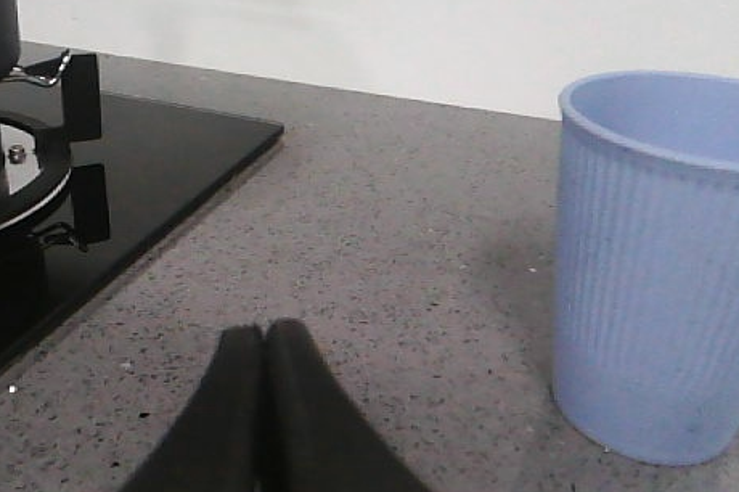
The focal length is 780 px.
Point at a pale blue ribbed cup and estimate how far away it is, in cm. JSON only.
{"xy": [669, 241], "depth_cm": 20.8}
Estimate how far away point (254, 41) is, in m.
0.60
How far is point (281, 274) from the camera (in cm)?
35.0
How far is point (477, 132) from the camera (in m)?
0.50
